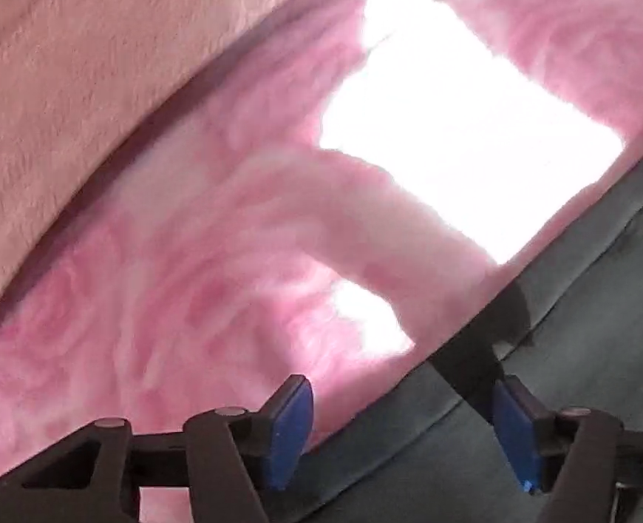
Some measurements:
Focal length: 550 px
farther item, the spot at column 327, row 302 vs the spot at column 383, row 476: the spot at column 327, row 302
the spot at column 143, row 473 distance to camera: 0.090 metres
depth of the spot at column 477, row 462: 0.148 metres
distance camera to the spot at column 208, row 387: 0.184 metres
